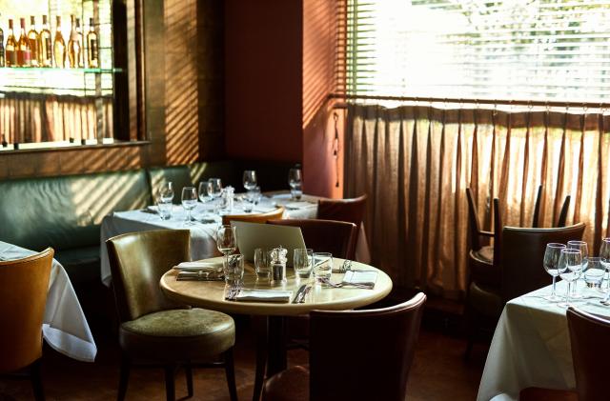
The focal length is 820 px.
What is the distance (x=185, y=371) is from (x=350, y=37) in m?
2.88

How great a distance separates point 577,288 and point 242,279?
134 cm

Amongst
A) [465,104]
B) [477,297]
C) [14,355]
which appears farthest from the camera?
[465,104]

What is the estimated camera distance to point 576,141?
193 inches

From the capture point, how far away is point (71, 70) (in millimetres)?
5828

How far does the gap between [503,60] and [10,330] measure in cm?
338

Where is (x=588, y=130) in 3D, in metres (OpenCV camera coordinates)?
(1.67, -0.41, 4.83)

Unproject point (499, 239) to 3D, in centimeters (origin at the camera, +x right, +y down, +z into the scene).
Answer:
(110, 22, 462)

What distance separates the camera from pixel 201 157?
6.67m

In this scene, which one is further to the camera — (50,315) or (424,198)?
(424,198)

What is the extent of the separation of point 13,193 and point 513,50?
3310 mm

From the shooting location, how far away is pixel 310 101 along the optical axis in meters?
6.08

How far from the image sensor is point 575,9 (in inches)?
191

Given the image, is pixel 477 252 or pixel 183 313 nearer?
pixel 183 313

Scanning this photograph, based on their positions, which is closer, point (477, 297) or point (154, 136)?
point (477, 297)

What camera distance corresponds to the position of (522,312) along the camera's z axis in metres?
2.95

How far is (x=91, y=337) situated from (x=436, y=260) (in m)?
2.55

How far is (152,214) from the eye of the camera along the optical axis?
200 inches

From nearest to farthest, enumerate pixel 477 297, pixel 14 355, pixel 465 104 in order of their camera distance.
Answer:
pixel 14 355, pixel 477 297, pixel 465 104

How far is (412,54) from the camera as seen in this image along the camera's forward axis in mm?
5699

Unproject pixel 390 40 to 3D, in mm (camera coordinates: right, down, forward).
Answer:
(605, -1136, 5828)

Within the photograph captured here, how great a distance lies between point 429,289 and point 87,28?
3076mm

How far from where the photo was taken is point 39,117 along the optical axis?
5.69 m
